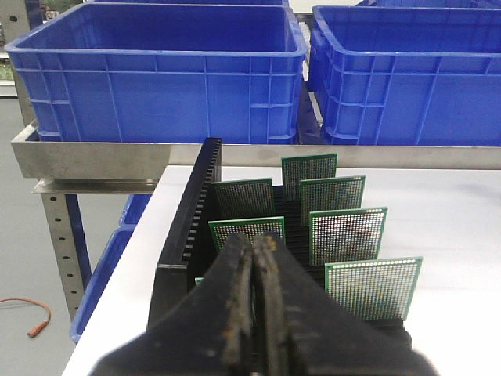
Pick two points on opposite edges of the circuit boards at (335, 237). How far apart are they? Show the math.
Actual span ≈ 6.1 cm
Endpoints: (309, 239), (382, 234)
Span in the image = √((382 − 309)² + (239 − 234)²) = 73 px
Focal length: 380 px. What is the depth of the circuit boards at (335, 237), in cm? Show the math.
Distance = focal length × actual span ÷ span in the image = 380 × 6.1 ÷ 73 = 31.8 cm
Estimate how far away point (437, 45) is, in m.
0.810
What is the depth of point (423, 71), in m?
0.545
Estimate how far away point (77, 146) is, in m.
0.593
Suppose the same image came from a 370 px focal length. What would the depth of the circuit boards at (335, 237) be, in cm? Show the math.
Distance = focal length × actual span ÷ span in the image = 370 × 6.1 ÷ 73 = 30.9 cm
